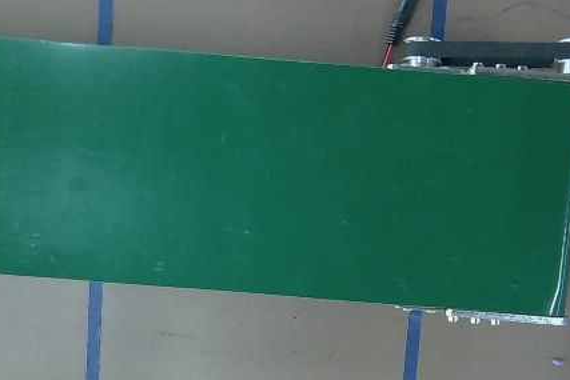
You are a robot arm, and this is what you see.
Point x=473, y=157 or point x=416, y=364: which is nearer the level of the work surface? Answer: point x=416, y=364
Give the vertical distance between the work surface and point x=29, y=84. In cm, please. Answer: 6.9
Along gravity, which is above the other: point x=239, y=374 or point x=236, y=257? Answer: point x=236, y=257
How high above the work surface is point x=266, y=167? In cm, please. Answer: 6.9
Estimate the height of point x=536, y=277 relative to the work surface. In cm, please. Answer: 7.1
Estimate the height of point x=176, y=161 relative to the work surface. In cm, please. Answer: 6.9
